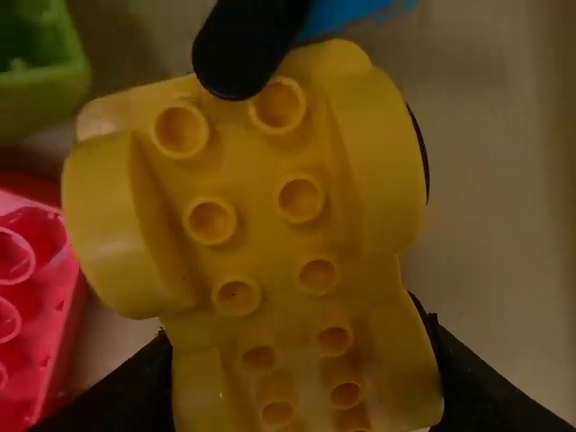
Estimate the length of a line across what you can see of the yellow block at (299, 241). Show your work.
Actual span ~ 5.7 cm
Edges: (78, 258), (419, 232)
Span in pixels = sqrt((419 - 78)**2 + (258 - 232)**2) = 342 px
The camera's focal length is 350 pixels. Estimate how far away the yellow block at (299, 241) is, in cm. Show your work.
Depth = focal length * actual span / span in pixels = 350 * 5.7 / 342 = 5.8 cm
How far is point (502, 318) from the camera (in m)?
0.113
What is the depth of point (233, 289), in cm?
6.5
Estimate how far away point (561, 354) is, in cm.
12.2
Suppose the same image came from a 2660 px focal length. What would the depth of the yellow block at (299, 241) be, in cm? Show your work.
Depth = focal length * actual span / span in pixels = 2660 * 5.7 / 342 = 44.3 cm
